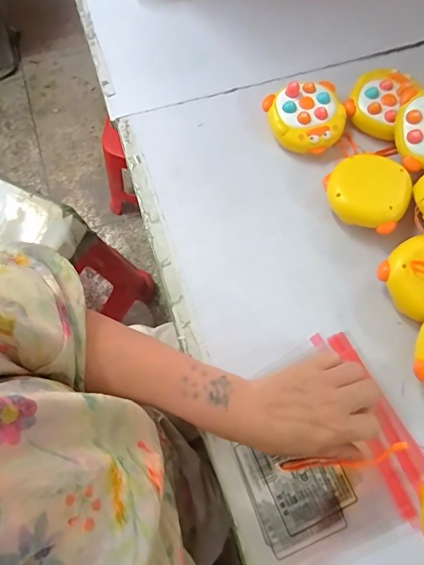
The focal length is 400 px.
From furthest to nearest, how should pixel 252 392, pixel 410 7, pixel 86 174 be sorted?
pixel 86 174, pixel 410 7, pixel 252 392

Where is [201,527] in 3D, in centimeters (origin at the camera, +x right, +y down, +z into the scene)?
(-1.2, 27.9, 45.1)

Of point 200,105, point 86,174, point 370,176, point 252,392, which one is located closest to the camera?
point 252,392

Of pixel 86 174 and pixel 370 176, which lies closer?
pixel 370 176

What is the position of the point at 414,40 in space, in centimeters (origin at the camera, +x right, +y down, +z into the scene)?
(26.8, -32.0, 52.6)

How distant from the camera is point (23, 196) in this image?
0.678 metres

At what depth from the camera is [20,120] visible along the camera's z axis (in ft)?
4.363

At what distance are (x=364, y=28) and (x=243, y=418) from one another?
1.802ft

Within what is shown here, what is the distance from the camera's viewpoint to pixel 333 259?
42.7cm

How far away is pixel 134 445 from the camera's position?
0.306m

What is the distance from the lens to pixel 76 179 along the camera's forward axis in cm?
127.4

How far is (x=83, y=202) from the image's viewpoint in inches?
49.19

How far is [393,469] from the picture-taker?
37.0cm

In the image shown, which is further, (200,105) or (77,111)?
(77,111)

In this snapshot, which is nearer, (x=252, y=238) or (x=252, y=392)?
(x=252, y=392)

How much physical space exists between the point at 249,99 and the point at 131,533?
462 millimetres

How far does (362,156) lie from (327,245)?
0.346ft

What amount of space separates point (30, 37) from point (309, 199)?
57.76 inches

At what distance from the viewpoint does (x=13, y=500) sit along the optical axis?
20.6cm

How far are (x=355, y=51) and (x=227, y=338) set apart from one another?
1.446 ft

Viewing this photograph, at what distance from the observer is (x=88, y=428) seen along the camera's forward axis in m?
0.270

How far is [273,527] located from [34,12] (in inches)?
67.99

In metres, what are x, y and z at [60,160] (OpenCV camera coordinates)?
(-0.495, -0.399, 1.294)
